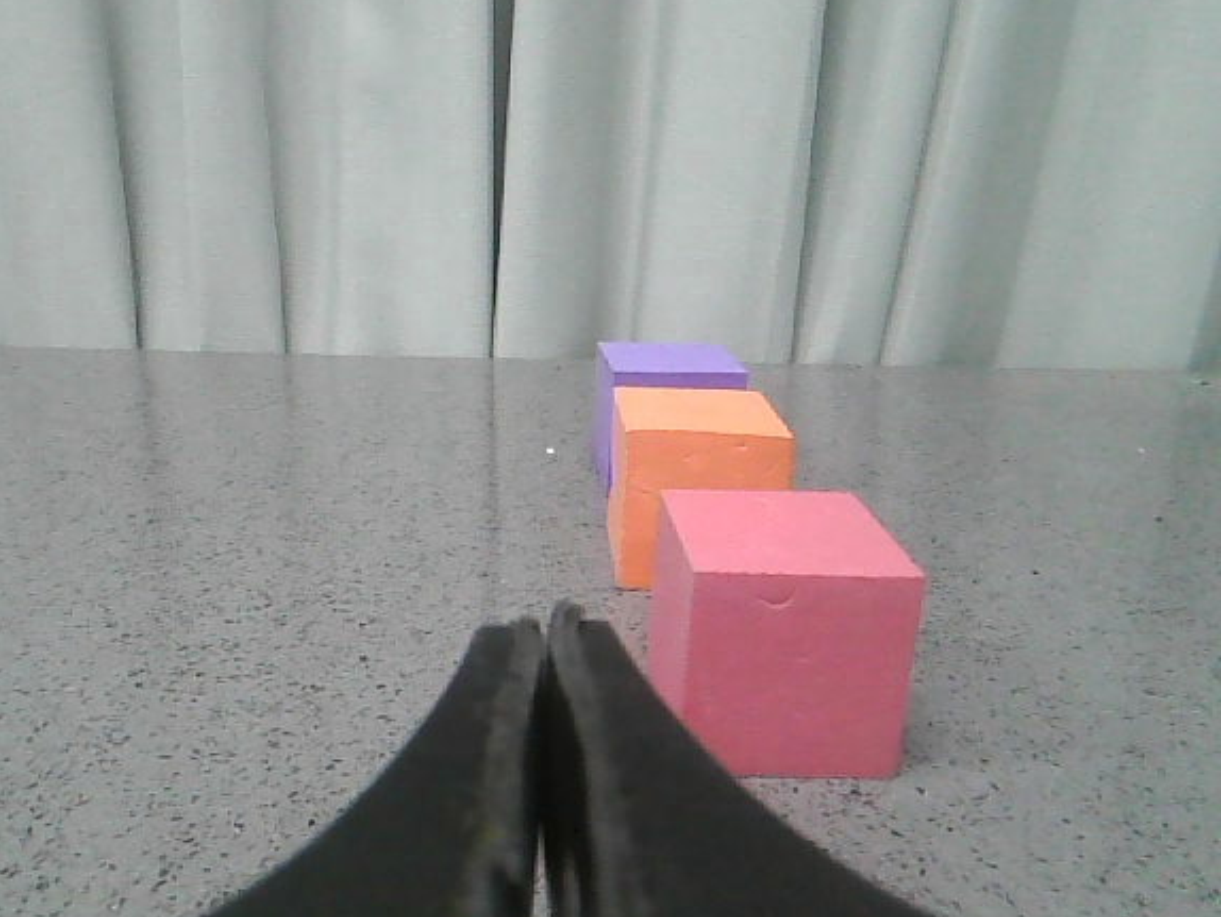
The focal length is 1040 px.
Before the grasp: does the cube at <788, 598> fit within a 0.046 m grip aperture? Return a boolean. false
